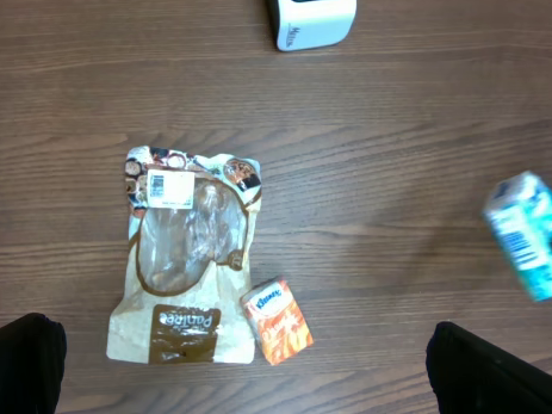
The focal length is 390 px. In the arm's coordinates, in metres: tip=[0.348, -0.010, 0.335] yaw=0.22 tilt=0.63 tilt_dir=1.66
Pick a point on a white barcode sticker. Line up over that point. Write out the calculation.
White barcode sticker: pixel (169, 186)
Where the gripper would land: (215, 281)
Gap right in the image ~ -0.050 m
Gap up in the image ~ 0.097 m
Image right, in the arm's axes = (cos(yaw), sin(yaw)) = (cos(0.22), sin(0.22)) = (0.976, 0.218)
Image up, in the arm's axes = (-sin(yaw), cos(yaw)) = (-0.218, 0.976)
Move = gap right * image right + gap up * image up = -0.050 * (0.976, 0.218) + 0.097 * (-0.218, 0.976) = (-0.070, 0.084) m
New position = tip + move = (0.348, -0.010) + (-0.070, 0.084) = (0.278, 0.074) m
Length of the move = sqrt((-0.070)**2 + 0.084**2) = 0.109 m
Lined up already (within 0.02 m)? 0.109 >= 0.02, so no
